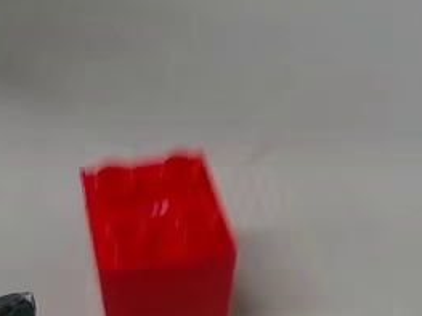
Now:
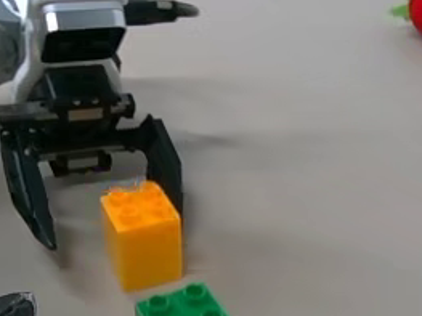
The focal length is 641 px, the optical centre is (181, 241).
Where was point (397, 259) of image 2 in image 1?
out of view
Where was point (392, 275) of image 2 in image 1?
[380, 4]
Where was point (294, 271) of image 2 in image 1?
out of view
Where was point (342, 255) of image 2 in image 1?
out of view
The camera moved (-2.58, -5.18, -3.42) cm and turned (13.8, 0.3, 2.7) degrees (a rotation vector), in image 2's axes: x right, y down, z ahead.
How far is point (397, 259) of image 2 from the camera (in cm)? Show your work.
Same point in image 1: out of view, so can't triangulate
Depth ≈ 31.8 cm
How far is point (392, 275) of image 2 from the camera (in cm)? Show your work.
Same point in image 1: (380, 4)
Lens distortion: small
Corrected for the turn = (380, 4) rotated by (-13.8, -0.3, -2.7) degrees = (358, 160)
Disparity in y = 160 - 275 = -115 px
Pixels from centre = 160 - 241 = -81 px
Depth = (focal length × move down - pixels from centre × move ahead) / disparity = (641 × (-5.18) - (-81) × (-3.42)) / (-115) = (-3320.38 - 277.02) / (-115) = -3597.4 / (-115) = 31.3 cm
